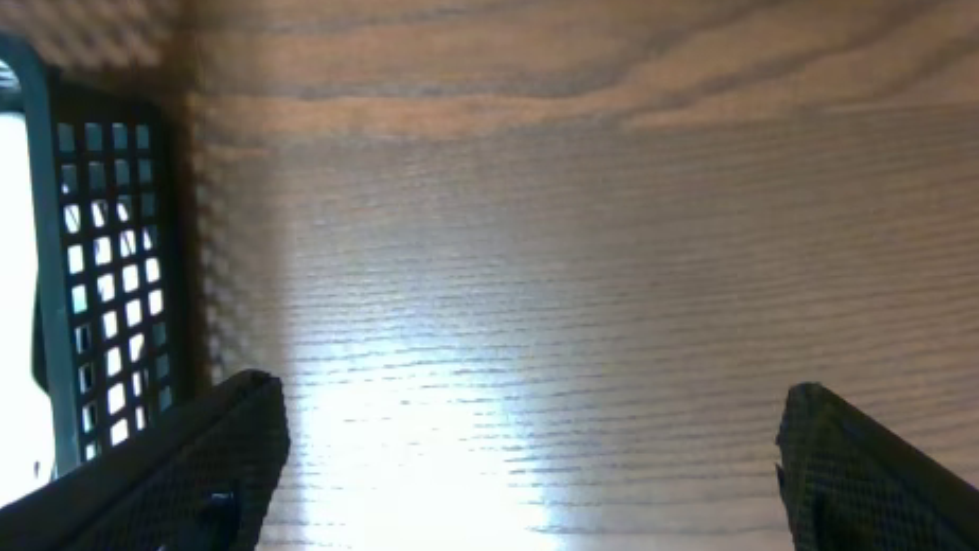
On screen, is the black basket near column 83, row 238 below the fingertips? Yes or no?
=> No
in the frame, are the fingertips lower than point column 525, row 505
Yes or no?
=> No
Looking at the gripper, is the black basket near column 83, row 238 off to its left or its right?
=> Left
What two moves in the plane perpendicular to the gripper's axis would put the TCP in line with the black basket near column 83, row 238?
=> 0.134 meters to the left, then 0.030 meters down
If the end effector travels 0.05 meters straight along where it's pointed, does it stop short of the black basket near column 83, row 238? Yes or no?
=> Yes
